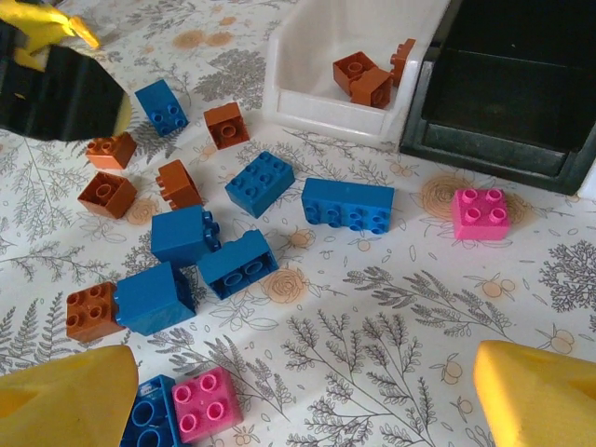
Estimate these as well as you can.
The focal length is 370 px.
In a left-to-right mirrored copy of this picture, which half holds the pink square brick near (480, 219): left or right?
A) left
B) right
A
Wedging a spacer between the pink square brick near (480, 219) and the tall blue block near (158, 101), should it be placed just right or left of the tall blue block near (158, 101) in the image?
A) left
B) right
B
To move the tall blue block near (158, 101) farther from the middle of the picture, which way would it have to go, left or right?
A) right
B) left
B
